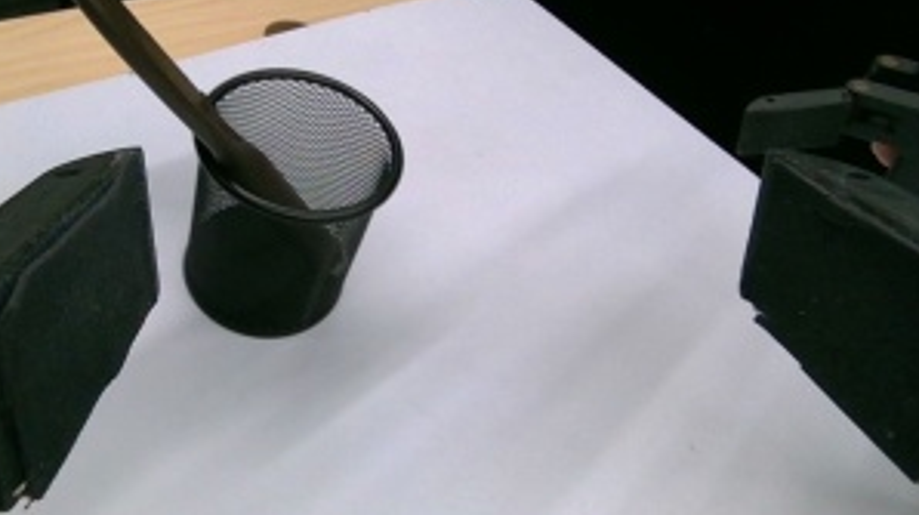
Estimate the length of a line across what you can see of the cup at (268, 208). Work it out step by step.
Real span ≈ 12.7 cm
Endpoints: (213, 320), (331, 82)
Apparent span = √((331 - 213)² + (320 - 82)²) = 266 px
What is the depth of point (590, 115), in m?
0.551
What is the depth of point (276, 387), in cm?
31.2
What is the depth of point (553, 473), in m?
0.324
